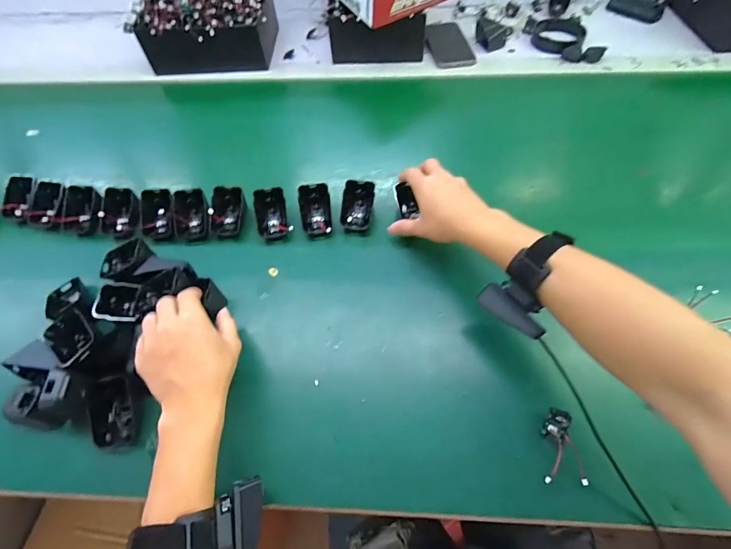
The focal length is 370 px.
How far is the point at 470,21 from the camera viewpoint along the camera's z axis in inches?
31.97

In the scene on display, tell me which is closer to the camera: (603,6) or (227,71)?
(227,71)

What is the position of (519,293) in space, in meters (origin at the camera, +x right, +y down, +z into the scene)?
(0.151, 0.019, 0.363)

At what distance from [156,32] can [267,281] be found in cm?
53.5

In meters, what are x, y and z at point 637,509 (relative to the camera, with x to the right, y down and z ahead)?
(0.249, 0.215, 0.338)

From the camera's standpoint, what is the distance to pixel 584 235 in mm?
1071

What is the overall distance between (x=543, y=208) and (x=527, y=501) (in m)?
0.913

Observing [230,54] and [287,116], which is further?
[287,116]

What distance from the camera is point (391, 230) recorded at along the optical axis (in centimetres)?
49.0

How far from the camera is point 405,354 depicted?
418 mm

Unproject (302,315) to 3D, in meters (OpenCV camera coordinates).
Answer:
(-0.077, 0.050, 0.452)

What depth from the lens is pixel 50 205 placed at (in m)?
0.545

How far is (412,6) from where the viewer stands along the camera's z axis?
0.632m

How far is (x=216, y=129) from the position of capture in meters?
1.044

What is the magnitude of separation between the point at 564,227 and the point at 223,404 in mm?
1077

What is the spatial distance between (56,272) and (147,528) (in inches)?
17.77

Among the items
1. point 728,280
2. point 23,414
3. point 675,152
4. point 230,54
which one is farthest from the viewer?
point 675,152

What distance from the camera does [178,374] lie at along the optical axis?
1.069 ft

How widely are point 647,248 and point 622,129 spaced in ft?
1.009

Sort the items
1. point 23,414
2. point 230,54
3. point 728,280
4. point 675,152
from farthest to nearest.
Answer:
point 675,152
point 728,280
point 230,54
point 23,414

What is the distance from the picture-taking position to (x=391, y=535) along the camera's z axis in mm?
457

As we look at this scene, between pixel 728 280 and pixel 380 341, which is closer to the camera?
pixel 380 341

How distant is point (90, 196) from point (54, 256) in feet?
0.378
